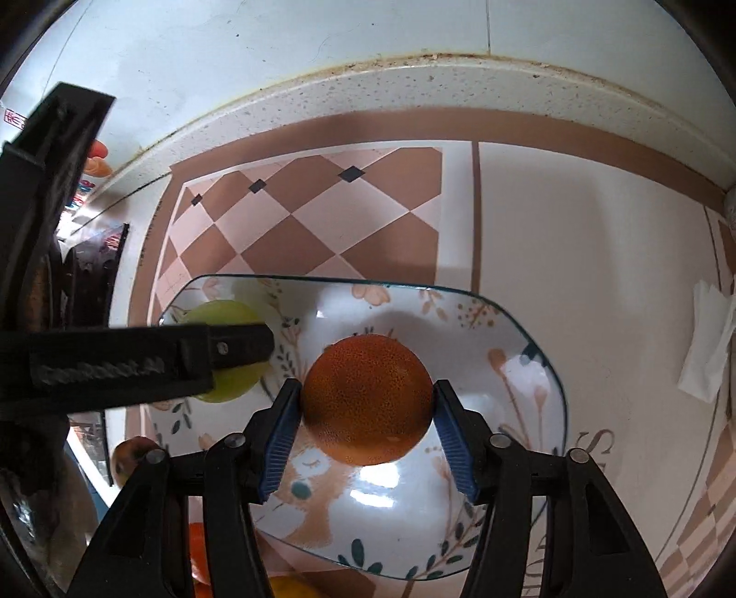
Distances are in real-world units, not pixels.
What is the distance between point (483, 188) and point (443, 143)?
1.74 inches

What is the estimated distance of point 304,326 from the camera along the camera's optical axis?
15.7 centimetres

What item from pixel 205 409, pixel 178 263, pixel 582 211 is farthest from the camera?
pixel 178 263

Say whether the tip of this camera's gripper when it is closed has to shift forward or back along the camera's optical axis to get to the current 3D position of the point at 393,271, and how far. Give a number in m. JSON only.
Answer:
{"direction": "forward", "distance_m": 0.029}

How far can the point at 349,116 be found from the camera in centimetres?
18.2

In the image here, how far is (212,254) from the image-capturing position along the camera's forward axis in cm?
20.5

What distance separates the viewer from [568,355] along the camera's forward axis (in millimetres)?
123

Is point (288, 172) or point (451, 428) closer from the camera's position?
point (451, 428)

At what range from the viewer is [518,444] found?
0.221 ft

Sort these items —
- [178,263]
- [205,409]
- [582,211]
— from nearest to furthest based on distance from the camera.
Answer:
[582,211] < [205,409] < [178,263]

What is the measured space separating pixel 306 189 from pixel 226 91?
0.126 meters

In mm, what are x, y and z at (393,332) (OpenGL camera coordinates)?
(13, -10, -141)

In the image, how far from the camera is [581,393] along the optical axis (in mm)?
117

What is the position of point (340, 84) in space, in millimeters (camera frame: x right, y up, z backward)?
(-19, 160, -153)

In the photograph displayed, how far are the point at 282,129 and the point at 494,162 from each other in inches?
6.83

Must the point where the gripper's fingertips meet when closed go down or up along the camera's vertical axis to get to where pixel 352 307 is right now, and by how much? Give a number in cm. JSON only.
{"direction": "up", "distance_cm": 3.9}

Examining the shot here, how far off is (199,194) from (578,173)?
1.038 ft

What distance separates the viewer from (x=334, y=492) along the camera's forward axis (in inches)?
5.53

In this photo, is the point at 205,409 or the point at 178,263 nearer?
the point at 205,409

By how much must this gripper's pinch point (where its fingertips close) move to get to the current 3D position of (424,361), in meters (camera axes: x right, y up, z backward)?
(0.027, 0.013, -0.007)

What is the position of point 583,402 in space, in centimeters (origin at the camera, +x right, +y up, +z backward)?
(11.7, -4.9, -11.6)

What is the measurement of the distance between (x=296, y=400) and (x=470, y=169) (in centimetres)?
16.0

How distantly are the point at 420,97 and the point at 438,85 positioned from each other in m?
0.018

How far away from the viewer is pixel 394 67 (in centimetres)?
13.4

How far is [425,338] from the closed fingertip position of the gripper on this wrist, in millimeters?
36

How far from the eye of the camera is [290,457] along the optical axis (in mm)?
152
